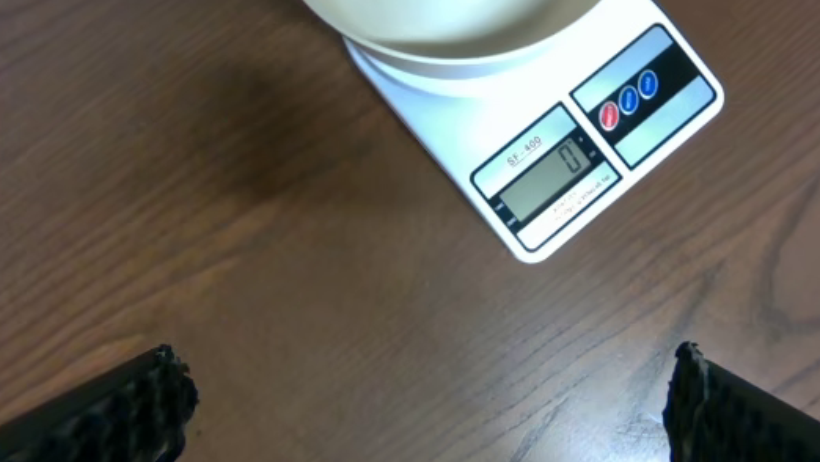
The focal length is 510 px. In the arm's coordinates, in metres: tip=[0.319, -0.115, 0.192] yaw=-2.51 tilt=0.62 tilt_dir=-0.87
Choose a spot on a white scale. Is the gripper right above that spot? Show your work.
White scale: at (545, 134)
Going straight down, the gripper lands at: (447, 319)
Gap right in the image ≈ 0.054 m
Gap up in the image ≈ 0.103 m
Image right, in the arm's axes = (cos(yaw), sin(yaw)) = (cos(-2.51), sin(-2.51)) = (-0.807, -0.590)
Image up, in the arm's axes = (-sin(yaw), cos(yaw)) = (0.590, -0.807)
Move = gap right × image right + gap up × image up = 0.054 × (-0.807, -0.590) + 0.103 × (0.590, -0.807) = (0.017, -0.115) m
Goal = tip + move = (0.319, -0.115) + (0.017, -0.115) = (0.336, -0.230) m
Length of the move = √(0.017² + (-0.115)²) = 0.116 m
Lined up (within 0.02 m)? 0.116 ≥ 0.02, so no
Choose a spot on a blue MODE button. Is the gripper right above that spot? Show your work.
Blue MODE button: at (646, 79)
Going straight down, the gripper lands at: (447, 319)
Gap right in the image ≈ 0.112 m
Gap up in the image ≈ 0.136 m
Image right, in the arm's axes = (cos(yaw), sin(yaw)) = (cos(-2.51), sin(-2.51)) = (-0.807, -0.590)
Image up, in the arm's axes = (-sin(yaw), cos(yaw)) = (0.590, -0.807)
Move = gap right × image right + gap up × image up = 0.112 × (-0.807, -0.590) + 0.136 × (0.590, -0.807) = (-0.010, -0.176) m
Goal = tip + move = (0.319, -0.115) + (-0.010, -0.176) = (0.309, -0.291) m
Length of the move = √((-0.010)² + (-0.176)²) = 0.176 m
Lined up (within 0.02 m)? 0.176 ≥ 0.02, so no
